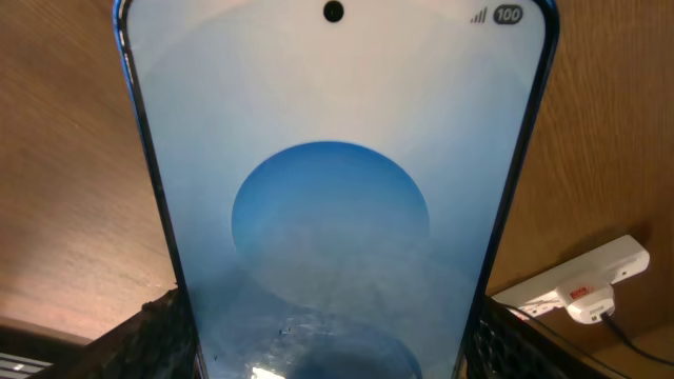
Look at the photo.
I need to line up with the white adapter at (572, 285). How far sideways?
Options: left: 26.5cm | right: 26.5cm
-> right: 26.5cm
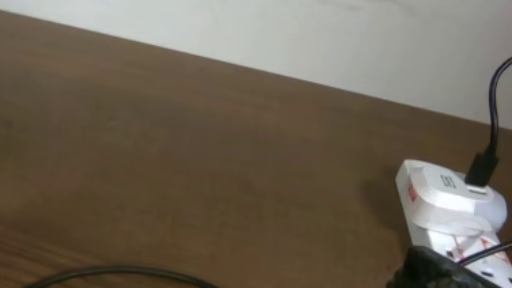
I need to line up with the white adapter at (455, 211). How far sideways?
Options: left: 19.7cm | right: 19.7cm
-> right: 19.7cm
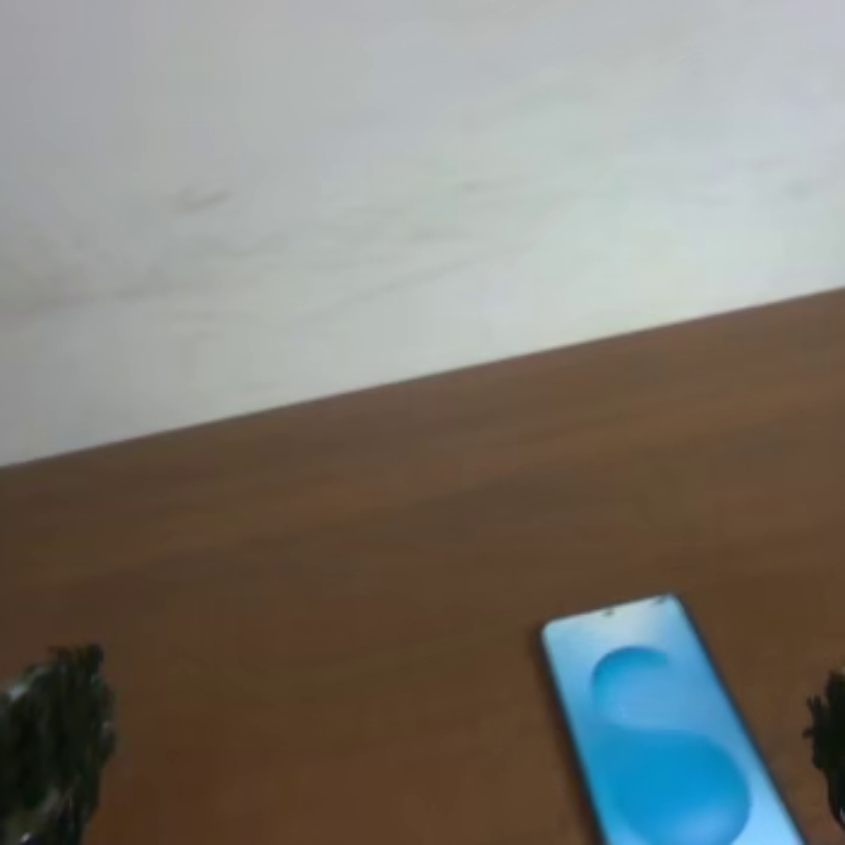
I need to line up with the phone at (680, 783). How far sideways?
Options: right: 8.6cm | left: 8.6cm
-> right: 8.6cm
